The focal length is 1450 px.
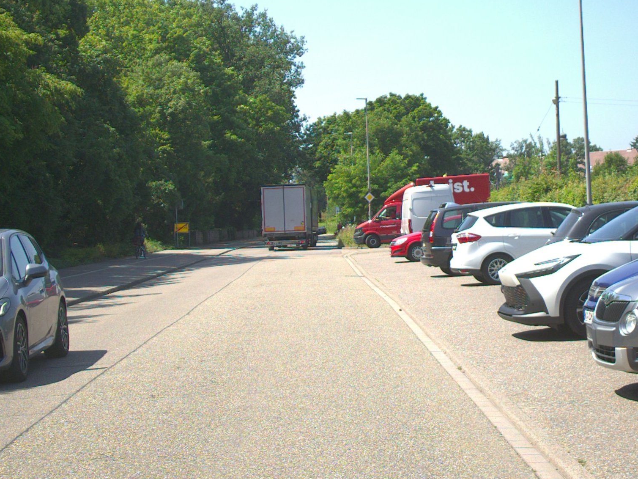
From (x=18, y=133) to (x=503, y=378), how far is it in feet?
106

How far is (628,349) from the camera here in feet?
37.0

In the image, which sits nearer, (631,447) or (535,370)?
(631,447)

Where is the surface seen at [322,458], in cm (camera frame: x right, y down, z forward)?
(2, 140, 930)

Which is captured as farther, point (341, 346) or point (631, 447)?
point (341, 346)

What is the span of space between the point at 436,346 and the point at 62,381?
197 inches

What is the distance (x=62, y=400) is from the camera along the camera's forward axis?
489 inches

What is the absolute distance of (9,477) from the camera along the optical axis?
28.7ft

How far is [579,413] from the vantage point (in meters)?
11.2

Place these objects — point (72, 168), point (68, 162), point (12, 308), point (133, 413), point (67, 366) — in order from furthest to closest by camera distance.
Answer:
point (72, 168), point (68, 162), point (67, 366), point (12, 308), point (133, 413)

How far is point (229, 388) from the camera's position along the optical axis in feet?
43.2

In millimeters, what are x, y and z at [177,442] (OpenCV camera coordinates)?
(-960, 1371, 9882)

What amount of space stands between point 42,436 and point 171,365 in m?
4.84

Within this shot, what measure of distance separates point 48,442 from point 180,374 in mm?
4284

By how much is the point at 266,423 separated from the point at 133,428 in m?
1.01

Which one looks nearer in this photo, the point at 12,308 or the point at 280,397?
the point at 280,397

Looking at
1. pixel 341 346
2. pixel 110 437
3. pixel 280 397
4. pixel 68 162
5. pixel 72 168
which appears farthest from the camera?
pixel 72 168

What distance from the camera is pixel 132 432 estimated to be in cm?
1051

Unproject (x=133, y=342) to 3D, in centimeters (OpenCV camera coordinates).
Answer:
(-234, 130, 1832)

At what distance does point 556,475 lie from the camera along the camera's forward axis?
29.0ft

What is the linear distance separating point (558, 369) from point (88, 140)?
1692 inches

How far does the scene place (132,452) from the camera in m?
9.56

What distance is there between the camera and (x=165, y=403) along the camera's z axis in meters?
12.2
